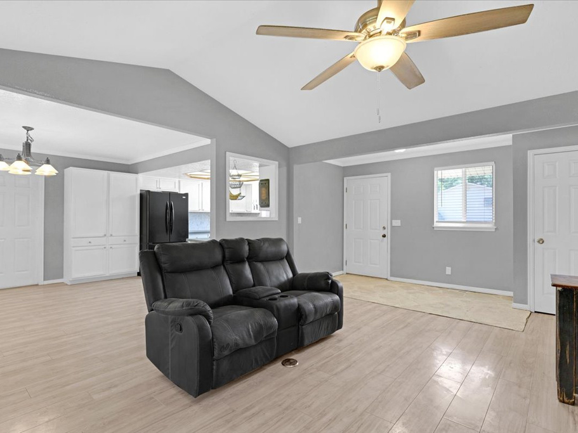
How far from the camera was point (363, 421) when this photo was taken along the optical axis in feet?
6.19

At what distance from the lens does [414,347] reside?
2.97 metres

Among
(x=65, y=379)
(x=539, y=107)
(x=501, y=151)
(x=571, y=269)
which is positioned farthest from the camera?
(x=501, y=151)

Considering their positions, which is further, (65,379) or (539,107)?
(539,107)

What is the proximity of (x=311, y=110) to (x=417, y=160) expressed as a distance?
2699 millimetres

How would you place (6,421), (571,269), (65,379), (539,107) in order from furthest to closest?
(571,269), (539,107), (65,379), (6,421)

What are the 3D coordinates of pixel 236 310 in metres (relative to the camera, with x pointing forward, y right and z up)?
(2.57, -0.42, -0.76)

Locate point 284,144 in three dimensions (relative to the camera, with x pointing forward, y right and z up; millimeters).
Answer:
(5015, -71, 1146)

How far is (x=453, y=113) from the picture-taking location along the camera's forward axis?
3.49 m

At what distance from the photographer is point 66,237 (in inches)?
227

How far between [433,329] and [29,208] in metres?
6.56

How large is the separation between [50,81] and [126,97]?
61 cm

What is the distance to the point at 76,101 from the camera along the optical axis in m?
2.75

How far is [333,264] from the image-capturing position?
20.8 ft

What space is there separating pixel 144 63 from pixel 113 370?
2828 millimetres

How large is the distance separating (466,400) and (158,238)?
5728 mm

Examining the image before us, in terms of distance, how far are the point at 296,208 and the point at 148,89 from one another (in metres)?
2.81

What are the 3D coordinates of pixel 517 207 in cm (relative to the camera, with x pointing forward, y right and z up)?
(414, 298, 12)

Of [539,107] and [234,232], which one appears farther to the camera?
[234,232]

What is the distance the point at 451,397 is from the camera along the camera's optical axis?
2152 millimetres

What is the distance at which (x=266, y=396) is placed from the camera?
214 cm

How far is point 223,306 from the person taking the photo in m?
2.79
